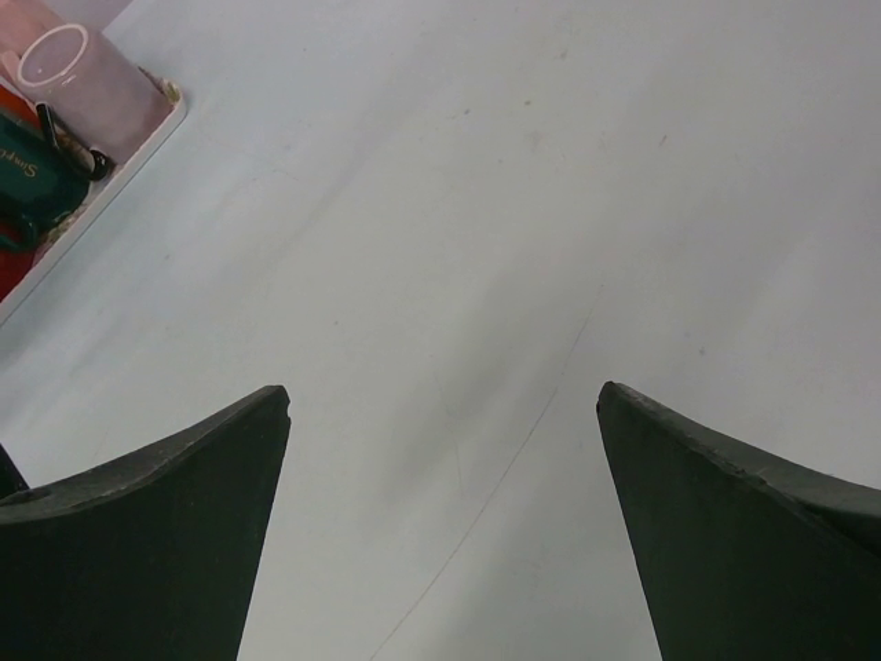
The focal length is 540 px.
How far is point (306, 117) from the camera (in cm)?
46.2
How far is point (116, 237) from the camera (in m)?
0.474
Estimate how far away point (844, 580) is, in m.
0.058
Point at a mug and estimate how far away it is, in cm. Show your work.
Pixel: (75, 72)
Edge pixels: (63, 123), (121, 53)
Size in the image = √((121 - 63)² + (123 - 53)²) = 91 px
Physical size ≈ 7.8 cm
Distance = focal length × physical size / size in the image = 540 × 7.8 / 91 = 46.3 cm
